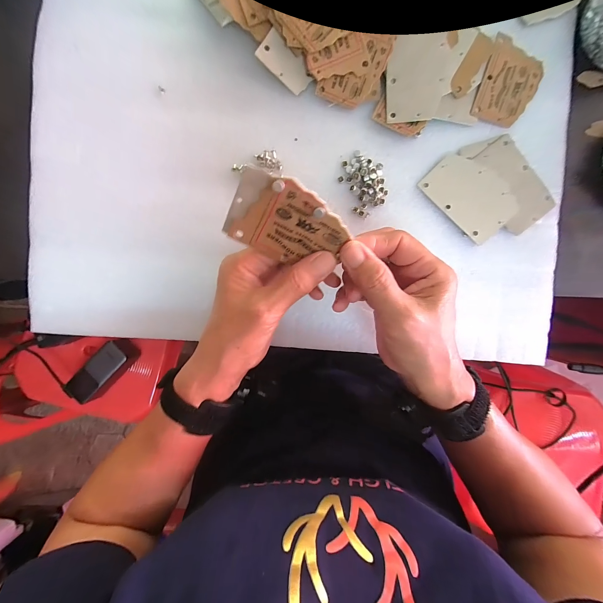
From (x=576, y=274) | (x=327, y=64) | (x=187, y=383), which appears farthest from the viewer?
(x=576, y=274)

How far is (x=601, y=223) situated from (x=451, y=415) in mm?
271

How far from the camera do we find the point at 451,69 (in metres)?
0.249

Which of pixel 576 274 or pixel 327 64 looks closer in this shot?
pixel 327 64

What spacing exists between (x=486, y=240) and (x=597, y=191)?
0.452ft

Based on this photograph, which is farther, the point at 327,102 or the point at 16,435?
the point at 16,435

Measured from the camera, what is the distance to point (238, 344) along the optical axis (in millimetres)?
190

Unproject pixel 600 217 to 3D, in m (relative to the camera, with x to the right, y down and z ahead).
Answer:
(0.311, -0.088, 0.276)

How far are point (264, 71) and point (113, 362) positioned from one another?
21.76 inches

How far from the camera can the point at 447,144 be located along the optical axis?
259 millimetres

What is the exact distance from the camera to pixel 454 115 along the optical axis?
25.6 centimetres

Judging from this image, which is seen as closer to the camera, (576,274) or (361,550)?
(361,550)

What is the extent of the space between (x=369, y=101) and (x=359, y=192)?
8.7cm

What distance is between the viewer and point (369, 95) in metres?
0.256

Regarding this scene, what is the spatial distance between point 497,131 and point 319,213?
22.8cm

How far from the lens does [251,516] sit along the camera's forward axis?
0.576 ft

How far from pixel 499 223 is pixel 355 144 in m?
0.159

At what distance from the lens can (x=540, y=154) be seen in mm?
268

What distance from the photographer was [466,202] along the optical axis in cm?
25.6

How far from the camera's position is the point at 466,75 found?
0.824ft

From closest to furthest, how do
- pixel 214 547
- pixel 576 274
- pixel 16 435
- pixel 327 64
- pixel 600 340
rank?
pixel 214 547 < pixel 327 64 < pixel 576 274 < pixel 600 340 < pixel 16 435

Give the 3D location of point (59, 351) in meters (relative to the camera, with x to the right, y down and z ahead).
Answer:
(-0.505, 0.104, 0.554)

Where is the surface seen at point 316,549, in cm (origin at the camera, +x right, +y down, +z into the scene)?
(0.9, 15.1, 16.2)
